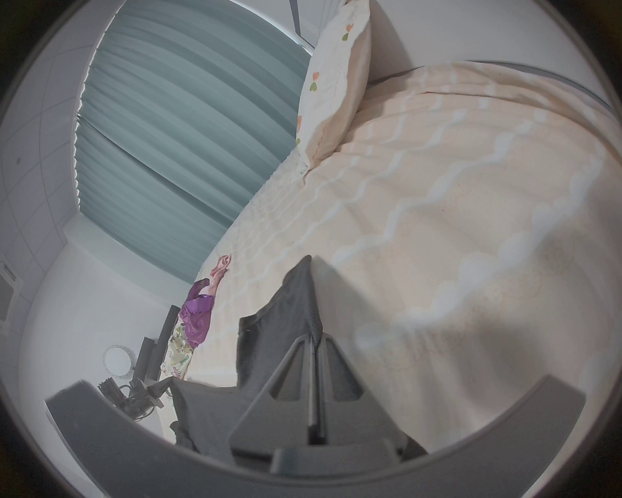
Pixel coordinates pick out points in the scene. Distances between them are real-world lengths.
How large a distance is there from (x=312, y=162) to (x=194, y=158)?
1.444 meters

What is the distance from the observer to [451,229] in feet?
0.291

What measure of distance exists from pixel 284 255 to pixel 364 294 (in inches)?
6.00

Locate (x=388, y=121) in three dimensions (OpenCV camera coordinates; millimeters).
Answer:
(135, -217, 226)

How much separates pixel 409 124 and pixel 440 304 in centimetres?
24.3

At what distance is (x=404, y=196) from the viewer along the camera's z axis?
13.4 cm

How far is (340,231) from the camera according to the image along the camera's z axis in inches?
7.12

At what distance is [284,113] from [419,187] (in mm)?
1332

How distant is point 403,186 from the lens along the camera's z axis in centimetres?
14.1

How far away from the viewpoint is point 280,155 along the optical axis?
1.236m

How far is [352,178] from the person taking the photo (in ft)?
0.713

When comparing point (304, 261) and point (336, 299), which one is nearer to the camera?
point (336, 299)

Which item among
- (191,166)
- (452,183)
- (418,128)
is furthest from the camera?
(191,166)

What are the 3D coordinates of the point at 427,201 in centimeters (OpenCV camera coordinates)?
(9.4, -3.8, 11.4)

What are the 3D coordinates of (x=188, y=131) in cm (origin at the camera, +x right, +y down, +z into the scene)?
(-99.1, -96.1, 99.8)

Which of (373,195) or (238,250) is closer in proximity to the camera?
(373,195)

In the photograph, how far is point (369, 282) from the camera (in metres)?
0.123

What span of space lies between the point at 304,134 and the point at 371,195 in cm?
26.9

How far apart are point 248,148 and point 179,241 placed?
1.447 metres

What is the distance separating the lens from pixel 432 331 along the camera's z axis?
0.244 ft

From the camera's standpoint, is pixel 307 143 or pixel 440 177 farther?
pixel 307 143

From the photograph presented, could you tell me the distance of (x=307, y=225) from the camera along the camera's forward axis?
0.799 ft

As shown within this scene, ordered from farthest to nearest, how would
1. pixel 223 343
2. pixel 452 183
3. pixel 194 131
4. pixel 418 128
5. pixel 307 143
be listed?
pixel 194 131 → pixel 307 143 → pixel 223 343 → pixel 418 128 → pixel 452 183
